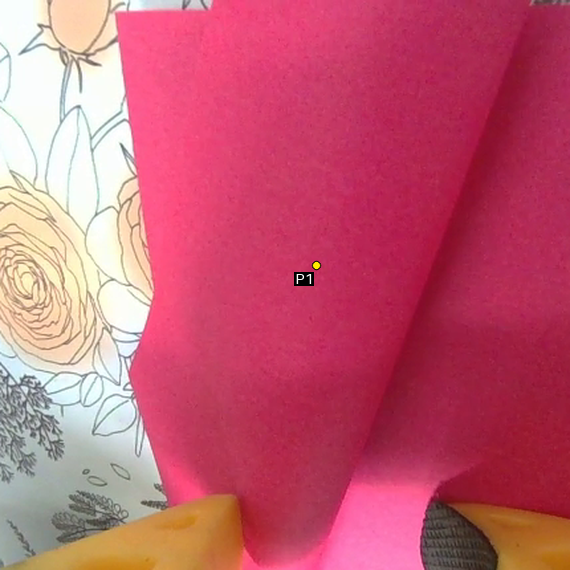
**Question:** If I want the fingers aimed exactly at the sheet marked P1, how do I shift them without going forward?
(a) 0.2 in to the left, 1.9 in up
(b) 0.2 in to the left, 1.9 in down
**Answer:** a

